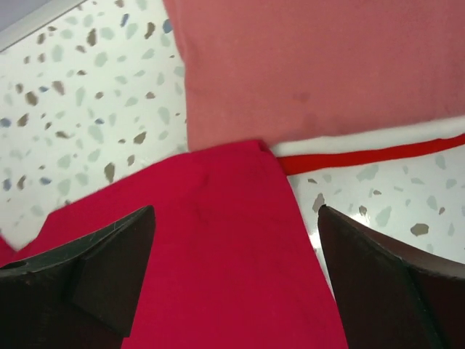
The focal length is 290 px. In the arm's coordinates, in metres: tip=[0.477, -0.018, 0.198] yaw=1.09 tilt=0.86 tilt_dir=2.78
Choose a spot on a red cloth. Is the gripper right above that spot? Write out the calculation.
Red cloth: pixel (235, 280)
Going straight down, the gripper lands at: (258, 190)
Gap right in the image ≈ -0.029 m
Gap up in the image ≈ -0.110 m
Image right, in the arm's axes = (cos(yaw), sin(yaw)) = (cos(1.09), sin(1.09)) = (0.462, 0.887)
Image up, in the arm's axes = (-sin(yaw), cos(yaw)) = (-0.887, 0.462)
Move = gap right × image right + gap up × image up = -0.029 × (0.462, 0.887) + (-0.110) × (-0.887, 0.462) = (0.084, -0.077) m
New position = tip + move = (0.477, -0.018) + (0.084, -0.077) = (0.561, -0.095) m
Length of the move = √(0.084² + (-0.077)²) = 0.114 m
Lined up (within 0.02 m)? 0.114 ≥ 0.02, so no
